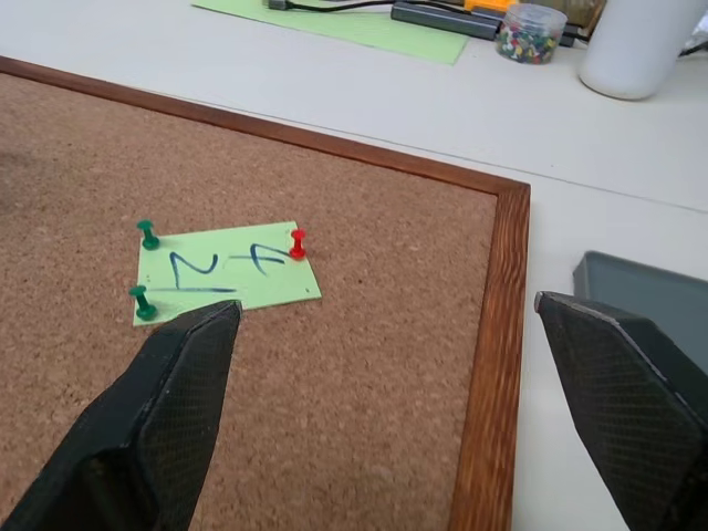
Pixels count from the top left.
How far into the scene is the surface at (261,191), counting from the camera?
approximately 235 mm
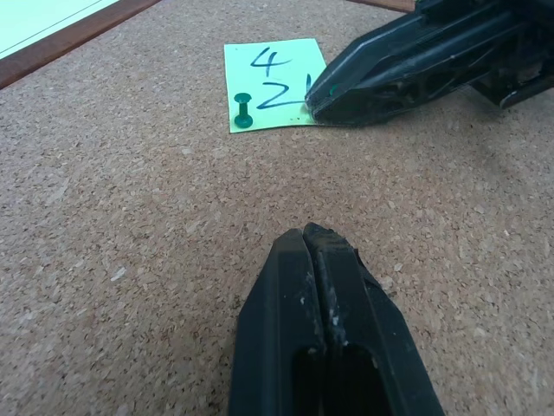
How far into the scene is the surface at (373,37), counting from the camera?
approximately 131 mm
